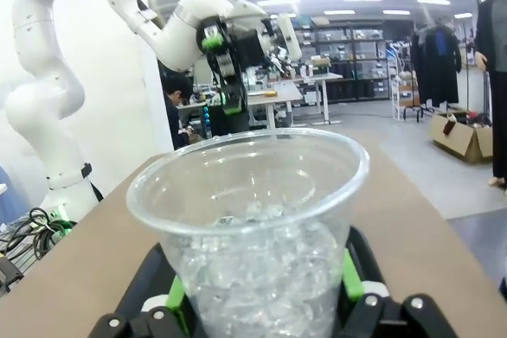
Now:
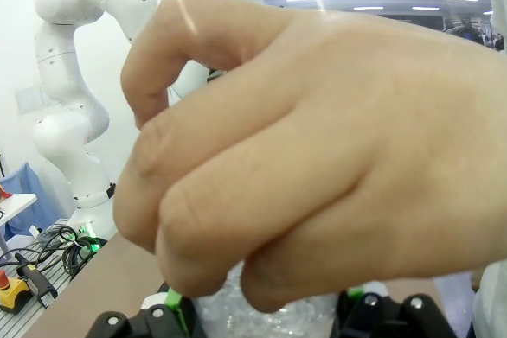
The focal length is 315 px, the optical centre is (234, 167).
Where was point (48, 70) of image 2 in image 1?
[24, 37]
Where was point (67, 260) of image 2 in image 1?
[38, 246]
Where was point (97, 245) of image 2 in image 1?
[70, 229]
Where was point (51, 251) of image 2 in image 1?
[21, 238]
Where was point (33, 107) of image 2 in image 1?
[4, 104]
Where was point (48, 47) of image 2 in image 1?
[26, 13]
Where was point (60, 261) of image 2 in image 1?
[31, 248]
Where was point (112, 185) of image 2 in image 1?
[87, 165]
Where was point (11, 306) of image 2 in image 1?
out of view
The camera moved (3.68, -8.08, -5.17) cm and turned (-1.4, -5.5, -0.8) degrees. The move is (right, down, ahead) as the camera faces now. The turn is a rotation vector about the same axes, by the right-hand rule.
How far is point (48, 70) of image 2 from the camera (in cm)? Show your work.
Same point in image 1: (24, 37)
Lens distortion: too large to triangulate
Depth by eye ≈ 66.1 cm
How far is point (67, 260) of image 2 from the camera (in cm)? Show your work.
Same point in image 1: (38, 246)
Lens distortion: too large to triangulate
Depth by eye ≈ 73.0 cm
